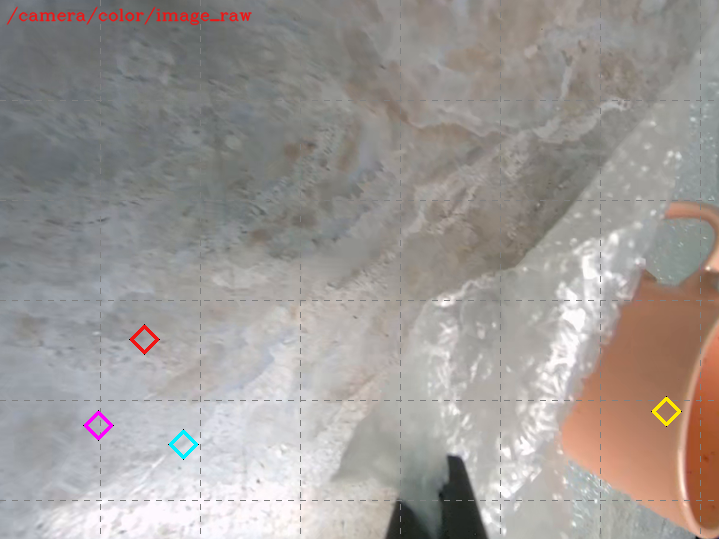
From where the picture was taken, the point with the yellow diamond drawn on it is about one hundred thirty-two millimetres away.
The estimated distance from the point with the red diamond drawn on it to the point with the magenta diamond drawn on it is twenty-seven millimetres.
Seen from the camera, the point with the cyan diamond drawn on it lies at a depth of one hundred fifty-six millimetres.
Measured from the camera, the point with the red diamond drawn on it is one hundred forty-seven millimetres away.
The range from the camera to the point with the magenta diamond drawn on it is one hundred forty-six millimetres.
